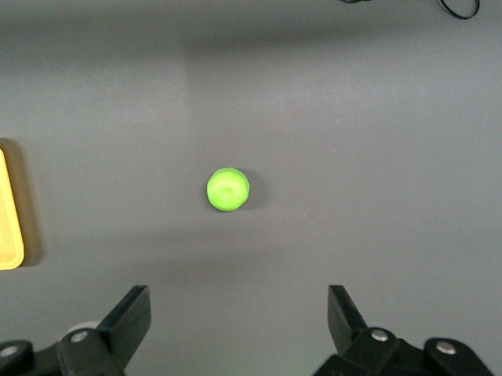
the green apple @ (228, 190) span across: 7.6 centimetres
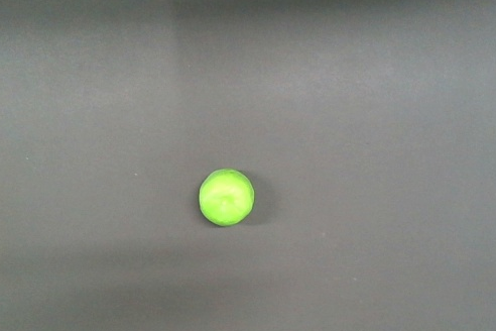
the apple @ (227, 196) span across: 7.5 centimetres
